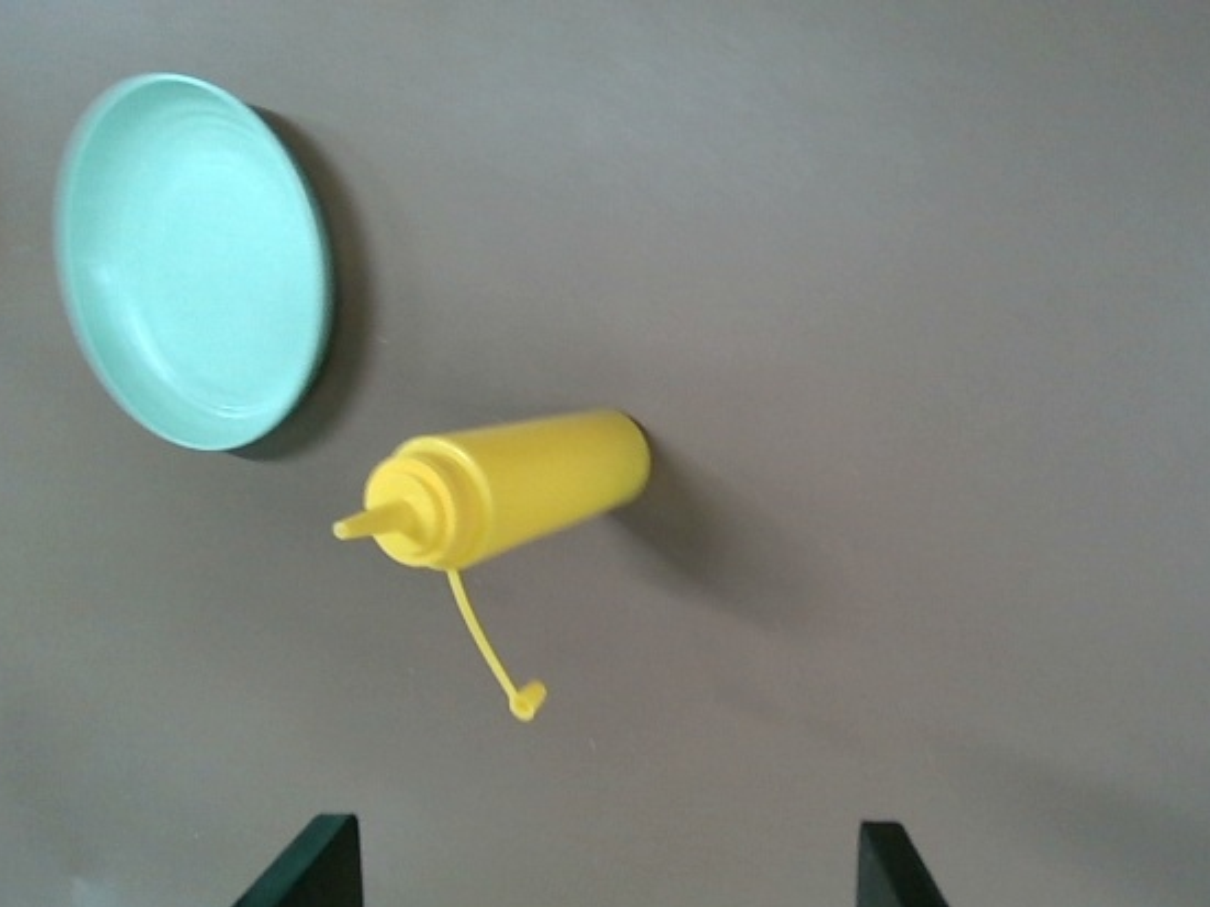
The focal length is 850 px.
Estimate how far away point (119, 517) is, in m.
0.57
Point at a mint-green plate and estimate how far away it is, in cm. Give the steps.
Position in the image: (192, 240)
Edge pixels: (146, 75), (239, 445)
Size in pixels = √((239 - 146)² + (445 - 75)²) = 382 px
True size ≈ 19.8 cm
Distance = focal length · true size / size in pixels = 850 · 19.8 / 382 = 44.1 cm
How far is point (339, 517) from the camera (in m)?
0.49
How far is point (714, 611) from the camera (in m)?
0.41
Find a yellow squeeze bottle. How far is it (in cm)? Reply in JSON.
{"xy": [455, 499], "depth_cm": 27.8}
